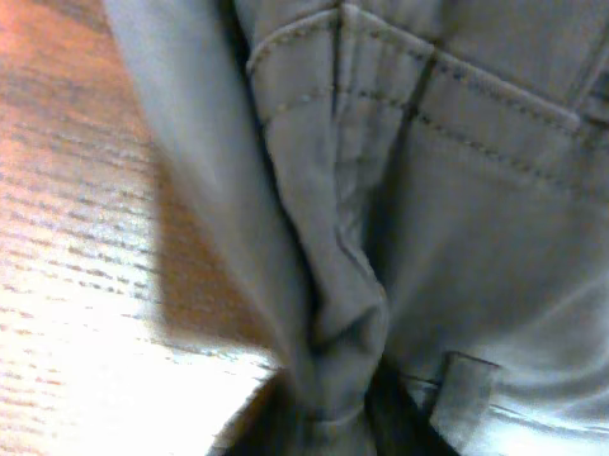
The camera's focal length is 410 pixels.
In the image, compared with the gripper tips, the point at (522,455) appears lower.
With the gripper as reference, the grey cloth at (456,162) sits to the right.
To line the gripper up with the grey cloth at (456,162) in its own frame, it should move 24mm to the right and 49mm up.
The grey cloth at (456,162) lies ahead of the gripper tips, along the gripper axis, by 7mm.
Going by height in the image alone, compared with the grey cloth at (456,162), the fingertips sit lower.
